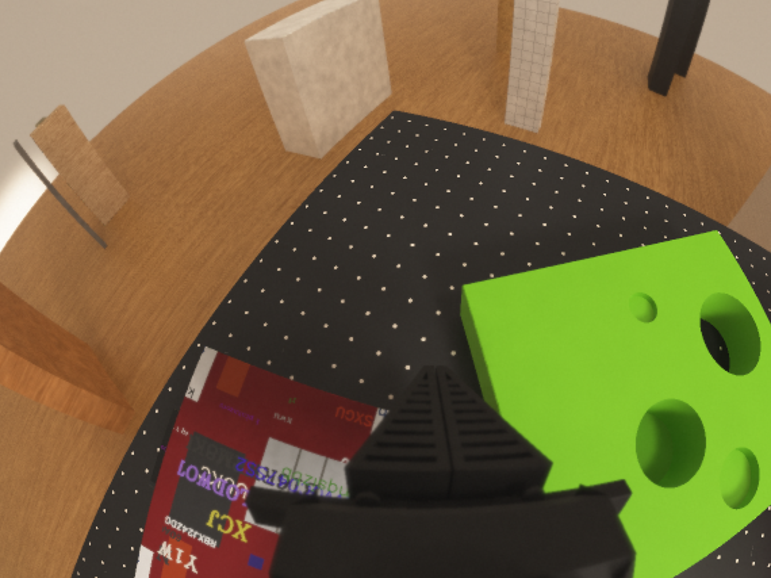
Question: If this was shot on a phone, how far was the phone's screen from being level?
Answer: 32 deg.

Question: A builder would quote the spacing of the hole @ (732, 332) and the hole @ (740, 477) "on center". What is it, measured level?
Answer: 7.6 centimeters.

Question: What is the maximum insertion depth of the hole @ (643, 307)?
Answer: 0.4 centimeters.

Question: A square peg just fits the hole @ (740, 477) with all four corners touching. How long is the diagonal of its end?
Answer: 3.0 centimeters.

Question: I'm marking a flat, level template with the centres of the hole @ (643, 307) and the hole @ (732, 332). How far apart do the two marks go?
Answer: 6.0 centimeters.

